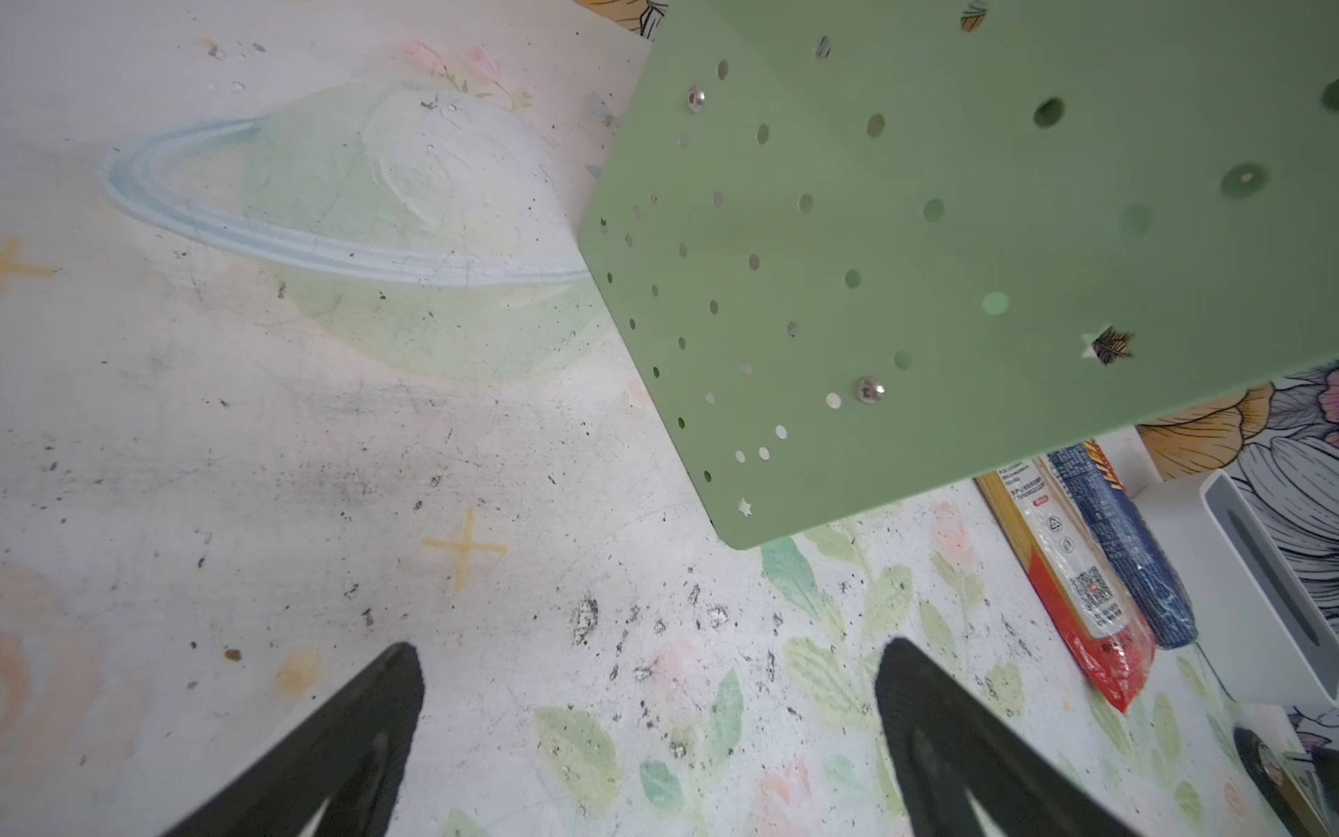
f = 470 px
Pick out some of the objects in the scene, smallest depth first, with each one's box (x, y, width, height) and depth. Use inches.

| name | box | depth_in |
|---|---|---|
| green perforated metal panel | [580, 0, 759, 548] | 6.1 |
| red and yellow packet | [976, 458, 180, 255] | 13.4 |
| blue packet | [1047, 440, 151, 209] | 15.2 |

